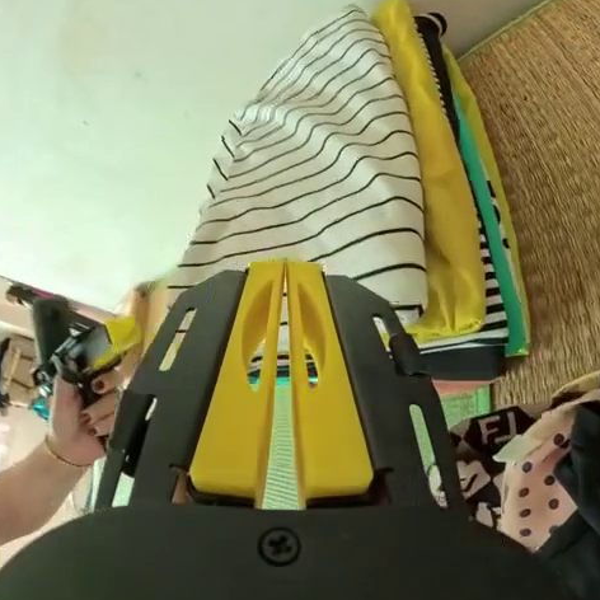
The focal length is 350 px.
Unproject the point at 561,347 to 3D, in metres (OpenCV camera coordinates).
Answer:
(0.222, 0.044, 0.255)

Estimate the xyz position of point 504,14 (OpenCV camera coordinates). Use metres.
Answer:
(0.297, -0.391, 0.350)

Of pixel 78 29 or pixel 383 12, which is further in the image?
pixel 78 29

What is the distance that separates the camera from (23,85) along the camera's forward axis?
0.467 metres

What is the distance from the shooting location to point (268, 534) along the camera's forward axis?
0.049 m

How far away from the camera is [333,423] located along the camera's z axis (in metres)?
0.073

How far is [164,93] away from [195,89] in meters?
0.060

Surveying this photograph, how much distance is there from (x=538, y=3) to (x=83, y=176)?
0.943 meters

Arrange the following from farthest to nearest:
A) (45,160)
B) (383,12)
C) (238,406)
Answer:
(45,160) > (383,12) > (238,406)

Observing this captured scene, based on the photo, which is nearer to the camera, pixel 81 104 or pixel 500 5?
pixel 500 5

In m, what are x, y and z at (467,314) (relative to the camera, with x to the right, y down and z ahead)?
(0.094, 0.009, 0.188)

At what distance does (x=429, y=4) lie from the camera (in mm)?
361

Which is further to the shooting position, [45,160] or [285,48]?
[45,160]

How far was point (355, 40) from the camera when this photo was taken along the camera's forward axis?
0.947 ft

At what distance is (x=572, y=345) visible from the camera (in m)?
0.247

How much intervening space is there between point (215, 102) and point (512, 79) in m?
0.471

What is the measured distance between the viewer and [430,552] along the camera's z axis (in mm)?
47

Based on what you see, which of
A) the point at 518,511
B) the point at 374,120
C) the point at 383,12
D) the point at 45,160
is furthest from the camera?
the point at 45,160

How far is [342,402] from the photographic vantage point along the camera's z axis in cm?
7.7

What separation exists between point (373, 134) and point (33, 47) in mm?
622

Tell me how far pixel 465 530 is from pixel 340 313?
0.063 metres

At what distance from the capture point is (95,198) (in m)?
0.790
